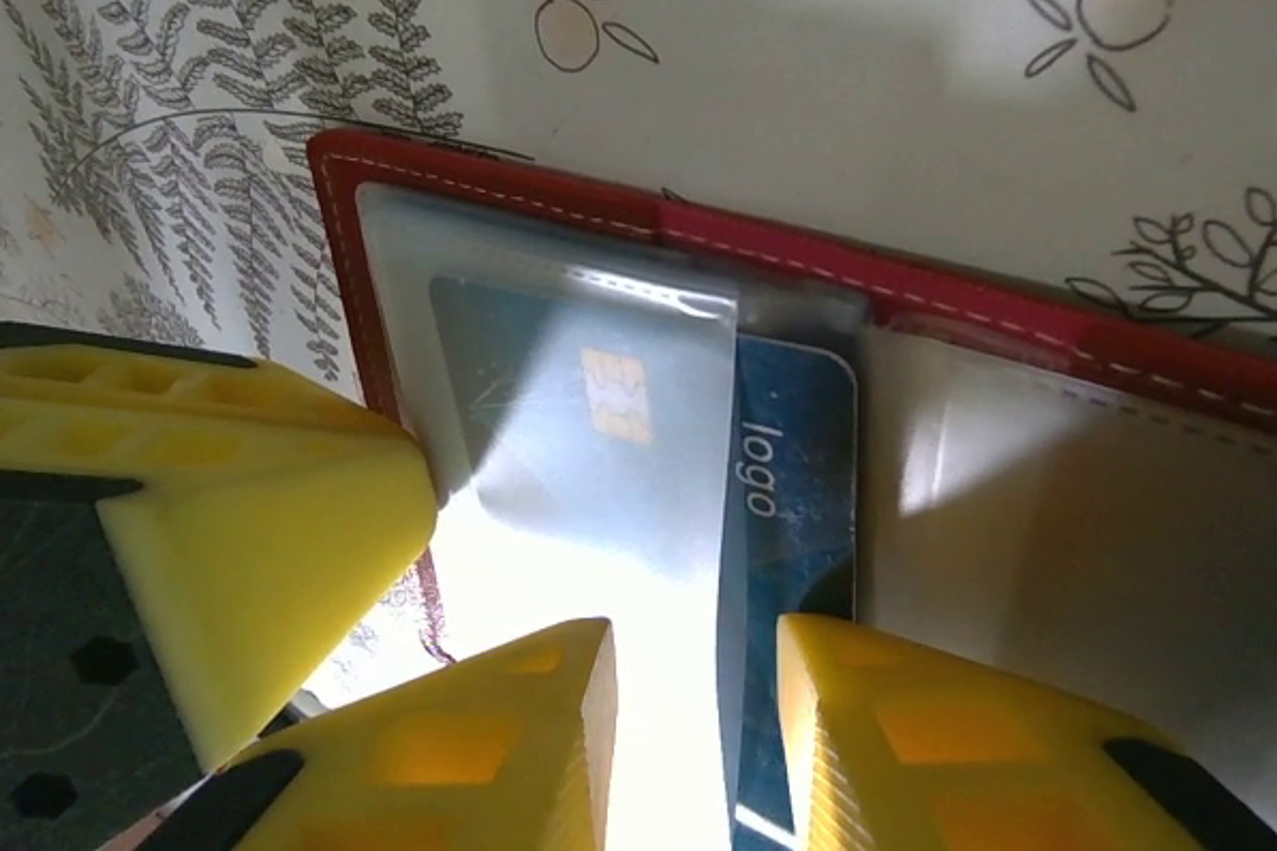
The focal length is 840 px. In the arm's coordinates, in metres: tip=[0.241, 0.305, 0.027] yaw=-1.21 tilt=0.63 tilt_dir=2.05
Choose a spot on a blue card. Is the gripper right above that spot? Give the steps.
Blue card: pixel (792, 492)
Going straight down, the gripper lands at: (738, 612)
Gap right in the image ≈ 0.006 m
Gap up in the image ≈ 0.020 m
Image right, in the arm's axes = (cos(yaw), sin(yaw)) = (cos(-1.21), sin(-1.21)) = (0.353, -0.936)
Image up, in the arm's axes = (-sin(yaw), cos(yaw)) = (0.936, 0.353)
Move = gap right · image right + gap up · image up = 0.006 · (0.353, -0.936) + 0.020 · (0.936, 0.353) = (0.021, 0.001) m
Target = tip + move = (0.241, 0.305) + (0.021, 0.001) = (0.262, 0.306) m
Distance to move = √(0.021² + 0.001²) = 0.021 m
Lined up (within 0.02 m)? 0.021 ≥ 0.02, so no
